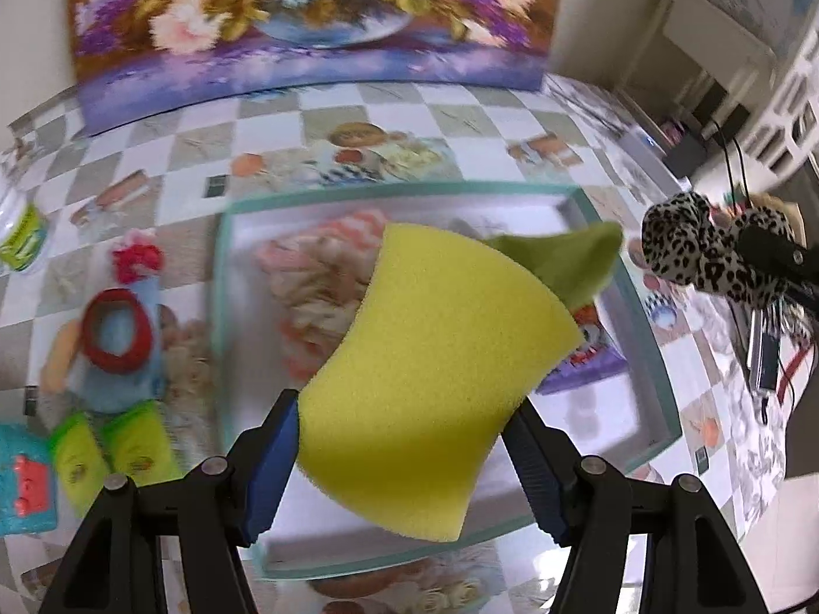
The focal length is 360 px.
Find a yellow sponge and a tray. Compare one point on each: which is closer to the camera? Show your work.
Yellow sponge: pixel (454, 333), depth ~ 10.9 cm
Tray: pixel (626, 419), depth ~ 22.1 cm
Comparison: 10.9 < 22.1
Closer: yellow sponge
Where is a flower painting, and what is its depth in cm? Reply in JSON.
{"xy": [480, 9], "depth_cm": 30.3}
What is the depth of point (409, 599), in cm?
15.6
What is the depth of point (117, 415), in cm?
16.5
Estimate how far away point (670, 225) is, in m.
0.141
